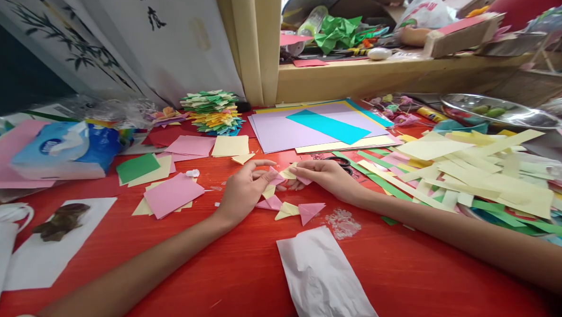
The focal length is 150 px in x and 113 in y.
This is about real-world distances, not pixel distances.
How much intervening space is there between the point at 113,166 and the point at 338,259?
46.3 centimetres

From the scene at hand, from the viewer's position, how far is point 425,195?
0.834ft

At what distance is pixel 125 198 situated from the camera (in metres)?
0.242

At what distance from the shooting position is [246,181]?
19.7 centimetres

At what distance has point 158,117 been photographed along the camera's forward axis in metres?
0.388

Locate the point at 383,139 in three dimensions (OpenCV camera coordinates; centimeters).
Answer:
(22.7, -5.7, 35.8)

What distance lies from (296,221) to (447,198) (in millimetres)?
235

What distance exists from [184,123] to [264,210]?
14.98 inches

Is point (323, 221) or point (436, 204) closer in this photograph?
point (323, 221)

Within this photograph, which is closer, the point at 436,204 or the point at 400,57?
the point at 436,204

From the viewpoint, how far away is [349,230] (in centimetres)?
20.9

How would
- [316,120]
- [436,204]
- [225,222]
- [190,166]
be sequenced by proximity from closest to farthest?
[225,222] < [436,204] < [190,166] < [316,120]

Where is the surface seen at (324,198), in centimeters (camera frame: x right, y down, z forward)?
(7.0, 8.6, 24.7)

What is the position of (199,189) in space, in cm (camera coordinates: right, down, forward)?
(-14.4, 7.2, 25.1)

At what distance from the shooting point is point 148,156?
0.311 meters

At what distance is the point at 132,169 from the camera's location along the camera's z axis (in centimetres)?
28.6

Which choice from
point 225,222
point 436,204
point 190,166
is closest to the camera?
point 225,222

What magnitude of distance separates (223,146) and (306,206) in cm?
24.5

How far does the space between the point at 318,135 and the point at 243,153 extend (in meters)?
0.187

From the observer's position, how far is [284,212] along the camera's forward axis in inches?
8.53

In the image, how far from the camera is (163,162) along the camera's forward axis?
0.296m

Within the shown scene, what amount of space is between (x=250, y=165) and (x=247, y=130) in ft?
0.703

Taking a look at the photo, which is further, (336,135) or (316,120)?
(316,120)
